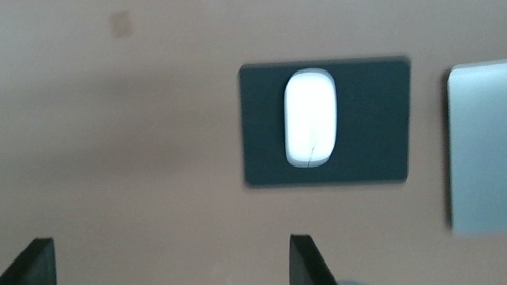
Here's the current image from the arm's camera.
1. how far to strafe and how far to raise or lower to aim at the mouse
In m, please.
Right by 0.147 meters, then up by 0.036 meters
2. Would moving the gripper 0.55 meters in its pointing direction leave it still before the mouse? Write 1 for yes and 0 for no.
0
